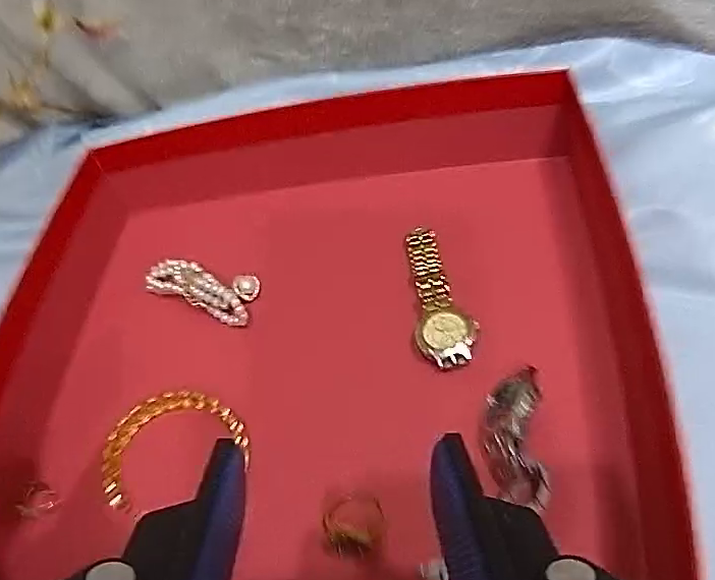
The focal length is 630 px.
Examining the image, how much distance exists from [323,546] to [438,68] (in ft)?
0.897

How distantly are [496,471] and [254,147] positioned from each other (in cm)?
19.1

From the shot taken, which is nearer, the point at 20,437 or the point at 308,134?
the point at 20,437

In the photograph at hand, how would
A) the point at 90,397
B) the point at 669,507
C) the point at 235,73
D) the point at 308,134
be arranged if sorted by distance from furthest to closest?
the point at 235,73
the point at 308,134
the point at 90,397
the point at 669,507

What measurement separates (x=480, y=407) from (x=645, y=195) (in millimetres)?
121

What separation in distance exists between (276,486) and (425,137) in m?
0.171

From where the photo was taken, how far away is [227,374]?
25.1cm

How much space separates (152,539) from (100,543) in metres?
0.150

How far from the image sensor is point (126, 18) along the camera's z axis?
1.196 feet

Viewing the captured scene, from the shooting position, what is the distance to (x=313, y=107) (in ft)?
0.925

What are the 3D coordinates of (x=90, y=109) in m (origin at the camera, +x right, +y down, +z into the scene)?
(-0.204, -0.140, 0.439)

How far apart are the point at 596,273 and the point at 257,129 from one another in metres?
0.168

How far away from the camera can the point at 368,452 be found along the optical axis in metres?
0.216

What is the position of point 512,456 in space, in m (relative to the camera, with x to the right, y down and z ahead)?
(0.050, 0.053, 0.192)

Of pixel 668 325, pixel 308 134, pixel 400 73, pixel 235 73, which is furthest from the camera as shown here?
pixel 235 73

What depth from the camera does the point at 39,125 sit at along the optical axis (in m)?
0.457

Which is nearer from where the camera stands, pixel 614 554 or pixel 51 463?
pixel 614 554

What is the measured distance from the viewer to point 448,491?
107 millimetres

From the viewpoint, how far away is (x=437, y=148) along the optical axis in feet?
0.961

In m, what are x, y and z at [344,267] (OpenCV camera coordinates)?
(-0.006, -0.010, 0.275)

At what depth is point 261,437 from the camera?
22.8 centimetres

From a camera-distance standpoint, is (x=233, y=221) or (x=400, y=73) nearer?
(x=233, y=221)

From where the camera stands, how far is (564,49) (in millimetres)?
319
